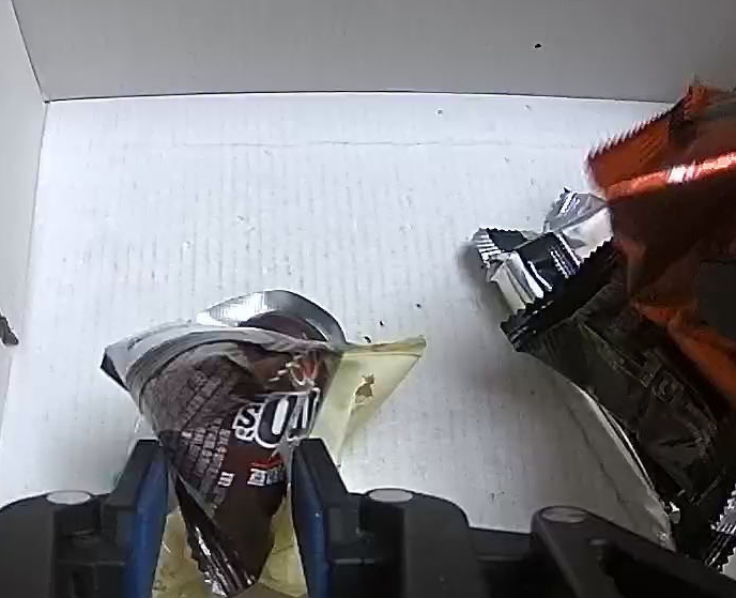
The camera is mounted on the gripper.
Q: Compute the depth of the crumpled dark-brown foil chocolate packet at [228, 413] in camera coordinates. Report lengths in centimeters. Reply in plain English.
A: The crumpled dark-brown foil chocolate packet at [228, 413] appears at a camera distance of 14.3 cm.
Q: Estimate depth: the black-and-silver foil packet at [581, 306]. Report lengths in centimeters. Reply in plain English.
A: The black-and-silver foil packet at [581, 306] lies at roughly 21.3 cm from the camera.
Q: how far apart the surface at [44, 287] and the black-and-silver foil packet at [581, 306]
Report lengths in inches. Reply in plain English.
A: In the real scene, the surface at [44, 287] and the black-and-silver foil packet at [581, 306] are separated by 6.4 in, point to point.
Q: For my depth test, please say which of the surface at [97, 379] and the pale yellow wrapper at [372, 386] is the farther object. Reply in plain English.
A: Of the surface at [97, 379] and the pale yellow wrapper at [372, 386], the one with the larger depth is the surface at [97, 379].
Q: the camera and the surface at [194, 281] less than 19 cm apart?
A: No.
